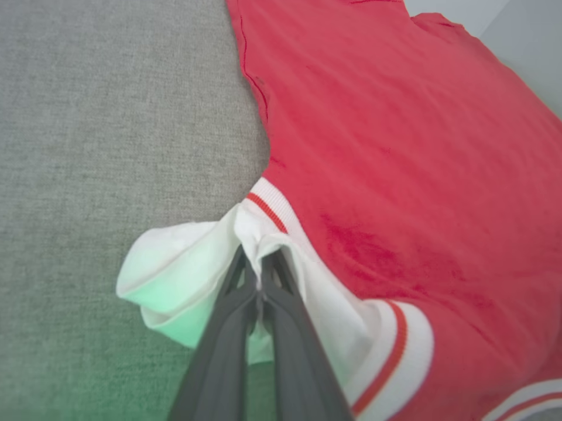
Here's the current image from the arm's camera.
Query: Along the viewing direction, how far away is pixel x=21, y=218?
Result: 0.103 m
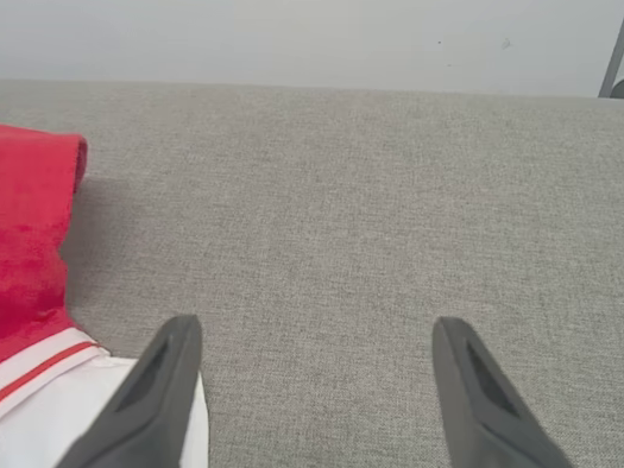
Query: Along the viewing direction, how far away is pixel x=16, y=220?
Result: 0.230 m
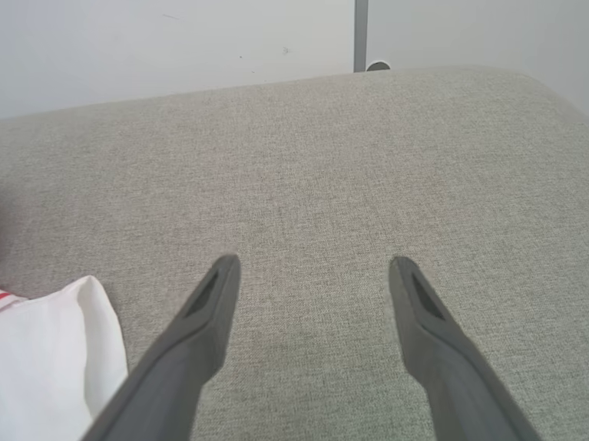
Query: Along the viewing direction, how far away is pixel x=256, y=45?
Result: 0.525 m
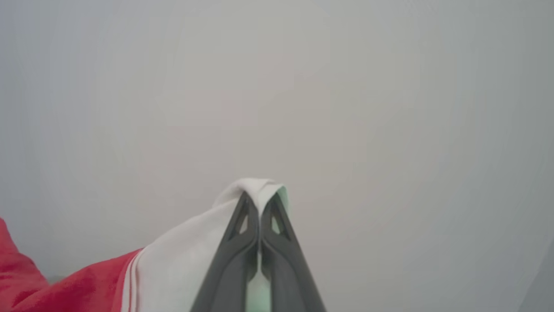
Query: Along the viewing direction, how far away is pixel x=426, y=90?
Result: 0.398 m
